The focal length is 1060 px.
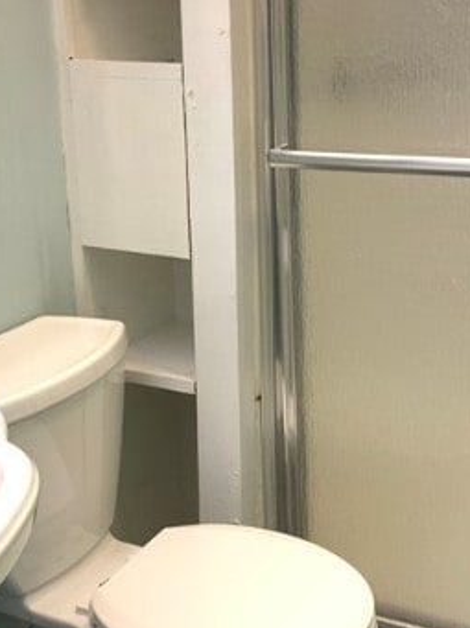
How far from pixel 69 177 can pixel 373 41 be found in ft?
1.95

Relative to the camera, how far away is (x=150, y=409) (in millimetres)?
2163

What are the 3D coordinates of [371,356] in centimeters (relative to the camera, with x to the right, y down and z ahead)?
(24, 7, 182)

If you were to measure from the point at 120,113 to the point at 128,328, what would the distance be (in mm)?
443

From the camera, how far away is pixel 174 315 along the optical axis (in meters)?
2.15

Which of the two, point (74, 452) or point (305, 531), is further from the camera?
point (305, 531)

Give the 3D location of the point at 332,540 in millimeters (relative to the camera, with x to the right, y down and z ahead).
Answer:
(184, 424, 1981)

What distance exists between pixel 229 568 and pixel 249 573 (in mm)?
36

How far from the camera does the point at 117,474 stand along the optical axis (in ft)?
6.04

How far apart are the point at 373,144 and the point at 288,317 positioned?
0.35 metres

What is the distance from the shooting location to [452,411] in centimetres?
177

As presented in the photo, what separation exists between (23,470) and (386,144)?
0.85m

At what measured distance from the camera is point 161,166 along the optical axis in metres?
1.80

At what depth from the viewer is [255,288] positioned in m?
1.84

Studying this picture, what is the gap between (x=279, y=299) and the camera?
1.86 meters

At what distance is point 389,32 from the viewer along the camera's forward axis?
1640 millimetres

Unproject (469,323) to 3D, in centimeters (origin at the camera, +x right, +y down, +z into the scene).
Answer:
(38, 1, 171)

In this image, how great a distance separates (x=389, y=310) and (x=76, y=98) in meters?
0.65

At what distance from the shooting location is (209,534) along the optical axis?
5.65ft
